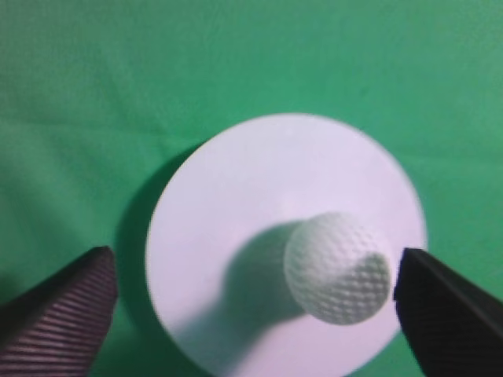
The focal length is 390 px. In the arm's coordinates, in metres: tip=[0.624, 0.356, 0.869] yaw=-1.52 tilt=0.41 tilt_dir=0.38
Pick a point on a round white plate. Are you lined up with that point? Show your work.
Round white plate: at (236, 212)
Where the gripper would land: (272, 249)
Offset right in the image ≈ -0.016 m
Offset up in the image ≈ 0.016 m
Image right, in the arm's axes = (cos(yaw), sin(yaw)) = (cos(-1.52), sin(-1.52)) = (0.051, -0.999)
Image up, in the arm's axes = (-sin(yaw), cos(yaw)) = (0.999, 0.051)
Move = offset right * image right + offset up * image up = -0.016 * (0.051, -0.999) + 0.016 * (0.999, 0.051) = (0.015, 0.017) m
New position = tip + move = (0.624, 0.356) + (0.015, 0.017) = (0.639, 0.373) m
Length of the move = sqrt(0.015^2 + 0.017^2) = 0.023 m
Lined up (within 0.02 m)? 0.023 >= 0.02, so no
